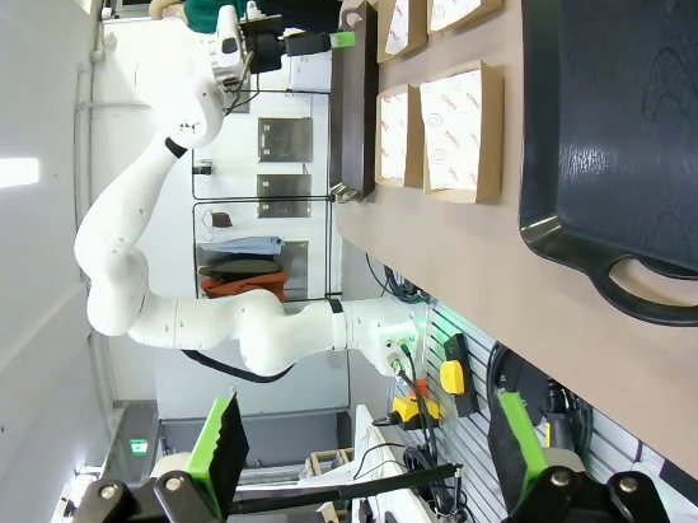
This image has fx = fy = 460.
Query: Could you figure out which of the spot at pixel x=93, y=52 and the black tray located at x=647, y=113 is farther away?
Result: the spot at pixel x=93, y=52
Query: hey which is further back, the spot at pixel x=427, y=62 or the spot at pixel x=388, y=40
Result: the spot at pixel x=388, y=40
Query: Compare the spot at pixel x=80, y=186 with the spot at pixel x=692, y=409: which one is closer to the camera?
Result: the spot at pixel x=692, y=409
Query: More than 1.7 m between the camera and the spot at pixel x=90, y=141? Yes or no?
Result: yes
